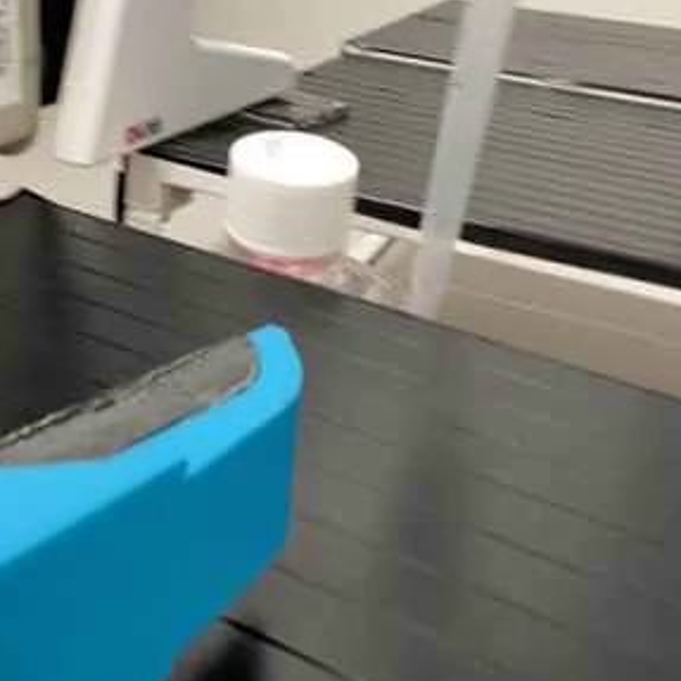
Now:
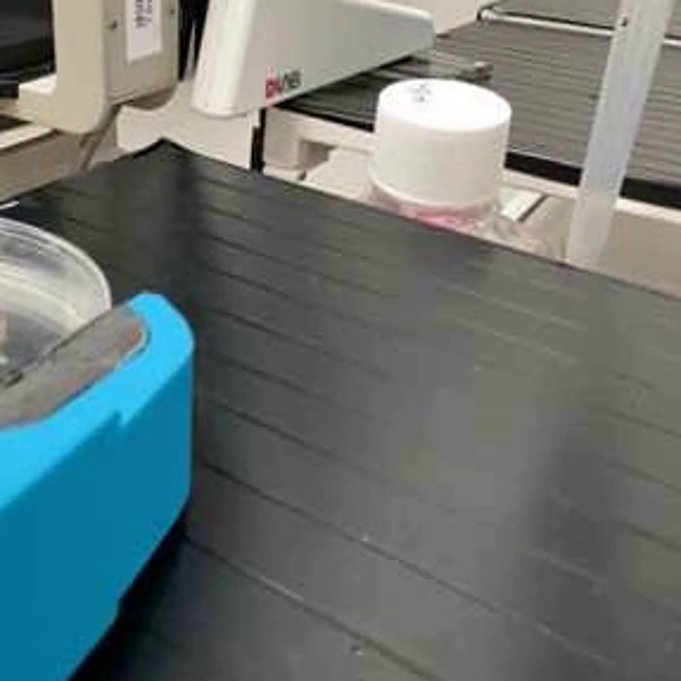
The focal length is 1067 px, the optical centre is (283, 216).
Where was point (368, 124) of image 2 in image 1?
[226, 172]
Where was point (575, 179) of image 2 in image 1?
[418, 225]
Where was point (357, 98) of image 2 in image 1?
[219, 142]
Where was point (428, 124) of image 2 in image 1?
[278, 180]
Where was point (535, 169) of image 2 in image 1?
[384, 214]
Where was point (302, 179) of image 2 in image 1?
[163, 225]
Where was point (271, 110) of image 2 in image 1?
[134, 155]
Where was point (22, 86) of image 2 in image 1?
out of view
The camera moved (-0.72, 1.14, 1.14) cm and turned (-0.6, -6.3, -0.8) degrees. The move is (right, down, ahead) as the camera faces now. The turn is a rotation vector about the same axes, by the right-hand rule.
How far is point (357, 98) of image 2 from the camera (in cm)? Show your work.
In image 1: (219, 142)
Lens distortion: small
Corrected for the turn = (219, 142) rotated by (0.6, 6.3, 0.8) degrees = (338, 131)
Shift in y = 131 - 98 = 33 px
Pixels from centre = 131 - 216 = -85 px
Depth = (focal length · move down - pixels from centre · move ahead) / shift = (1067 · 1.14 - (-85) · 1.14) / 33 = (1216.38 - (-96.9)) / 33 = 1313.28 / 33 = 39.8 cm
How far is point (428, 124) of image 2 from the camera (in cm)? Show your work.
In image 1: (278, 180)
Lens distortion: small
Corrected for the turn = (278, 180) rotated by (0.6, 6.3, 0.8) degrees = (396, 169)
Shift in y = 169 - 124 = 45 px
Pixels from centre = 169 - 216 = -47 px
Depth = (focal length · move down - pixels from centre · move ahead) / shift = (1067 · 1.14 - (-47) · 1.14) / 45 = (1216.38 - (-53.58)) / 45 = 1269.96 / 45 = 28.2 cm
